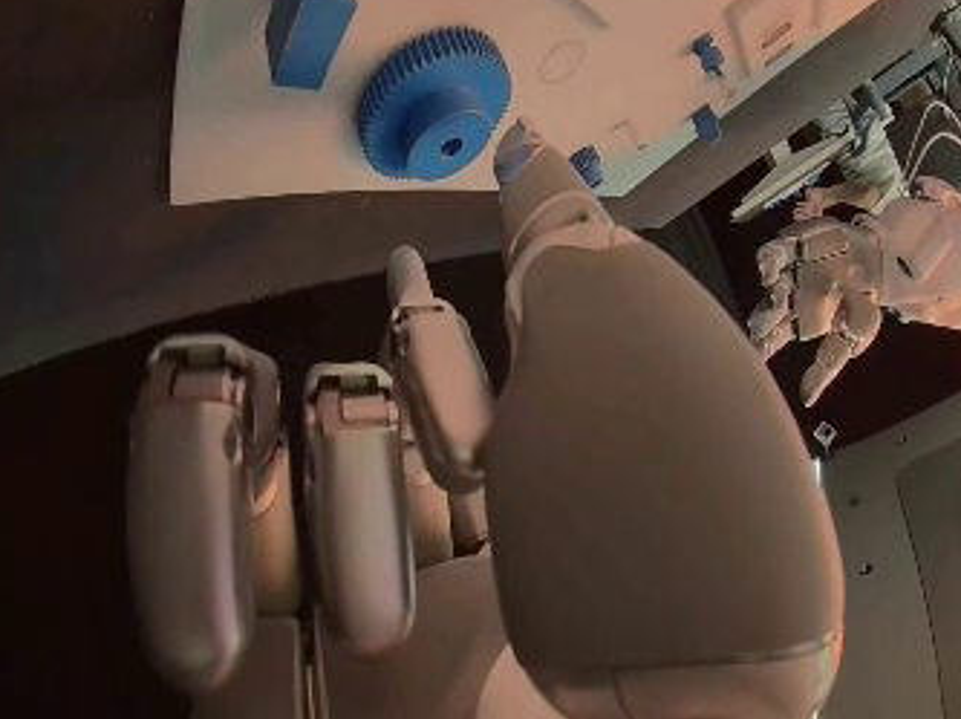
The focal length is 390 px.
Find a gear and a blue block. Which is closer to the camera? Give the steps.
Gear: pixel (431, 105), depth ~ 12.5 cm
Blue block: pixel (307, 7), depth ~ 6.4 cm
Depths: 6.4 < 12.5
Answer: blue block
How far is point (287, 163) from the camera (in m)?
0.138
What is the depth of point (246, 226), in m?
0.159
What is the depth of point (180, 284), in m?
0.164
